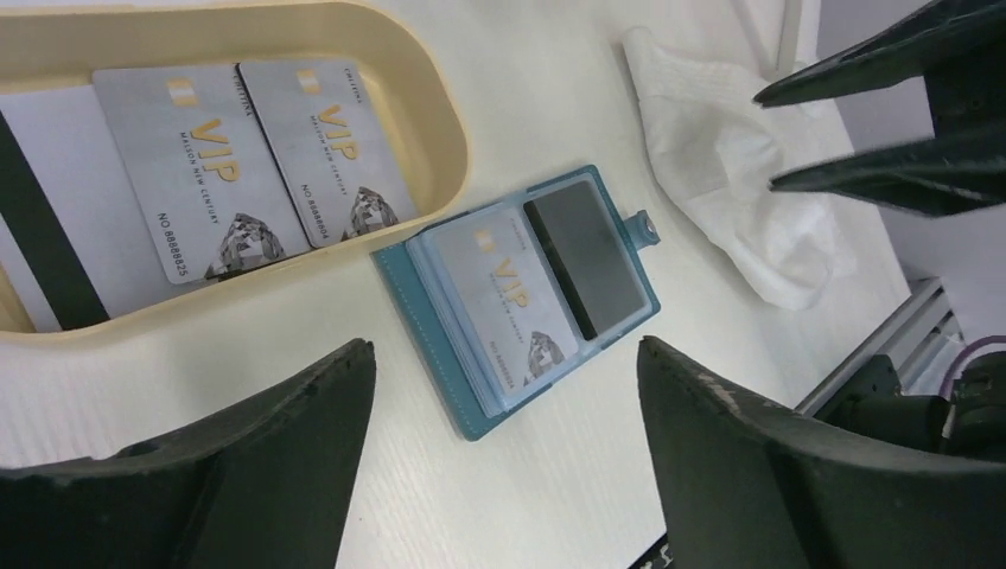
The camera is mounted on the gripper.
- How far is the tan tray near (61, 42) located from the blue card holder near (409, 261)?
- The distance from the tan tray near (61, 42) to the blue card holder near (409, 261) is 5.7 inches.
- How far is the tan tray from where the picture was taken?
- Measured from the camera, the tan tray is 6.8 inches away.
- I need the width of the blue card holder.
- The real width of the blue card holder is roughly 3.9 inches.
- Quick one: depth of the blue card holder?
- The camera sees the blue card holder at a depth of 9.6 inches.
